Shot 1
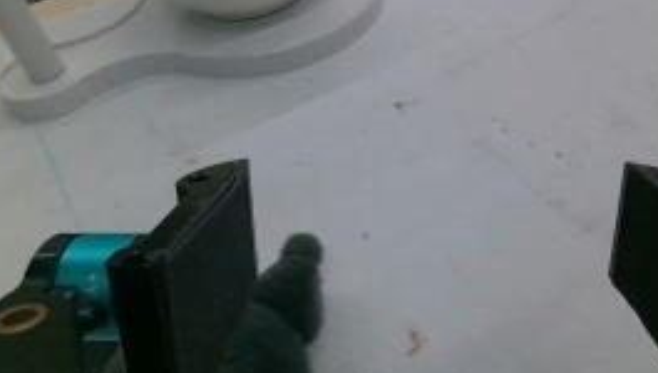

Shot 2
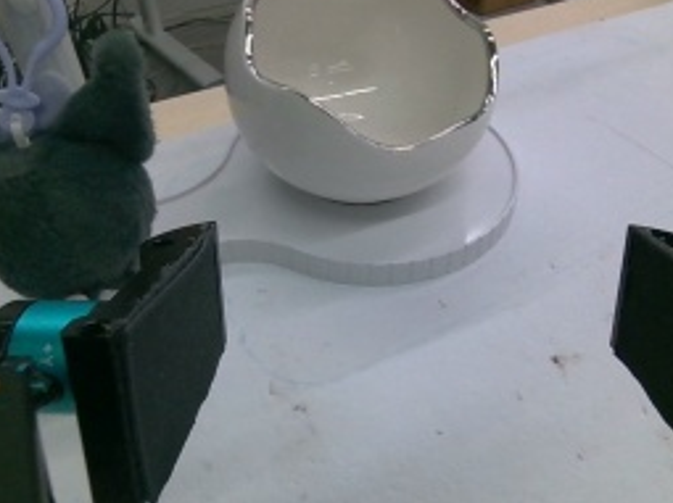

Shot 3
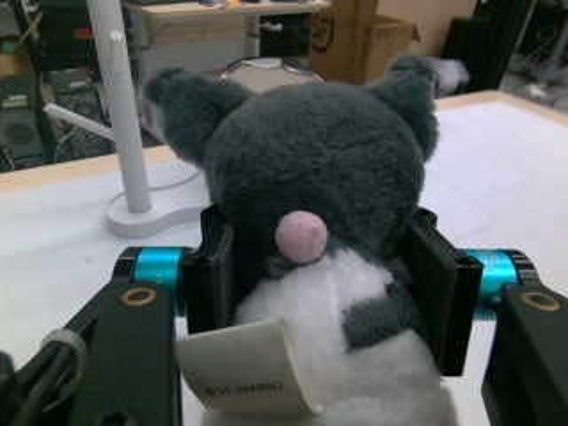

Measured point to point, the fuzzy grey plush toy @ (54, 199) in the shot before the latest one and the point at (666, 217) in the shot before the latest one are 30.8 centimeters apart.
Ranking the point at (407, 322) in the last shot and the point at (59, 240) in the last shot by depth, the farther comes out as the point at (59, 240) in the last shot.
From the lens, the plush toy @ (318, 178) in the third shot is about 8.1 centimeters away.
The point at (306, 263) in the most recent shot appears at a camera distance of 8.1 centimeters.
